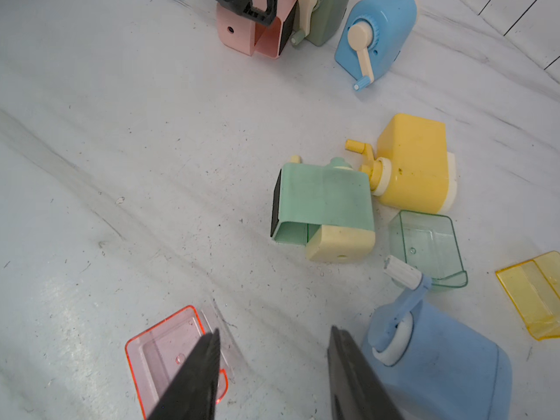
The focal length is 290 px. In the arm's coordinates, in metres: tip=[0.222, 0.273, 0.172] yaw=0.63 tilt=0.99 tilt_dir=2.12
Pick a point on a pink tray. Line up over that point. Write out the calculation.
Pink tray: at (163, 350)
Spot straight below the gripper: (249, 356)
Gap right in the image ≈ -0.066 m
Gap up in the image ≈ 0.003 m
Image right, in the arm's axes = (cos(yaw), sin(yaw)) = (cos(0.63), sin(0.63)) = (0.808, 0.589)
Image up, in the arm's axes = (-sin(yaw), cos(yaw)) = (-0.589, 0.808)
Move = gap right × image right + gap up × image up = -0.066 × (0.808, 0.589) + 0.003 × (-0.589, 0.808) = (-0.055, -0.036) m
New position = tip + move = (0.222, 0.273) + (-0.055, -0.036) = (0.167, 0.237) m
Distance to move = √((-0.055)² + (-0.036)²) = 0.066 m
Lined up before moving (within 0.02 m)? 0.066 ≥ 0.02, so no
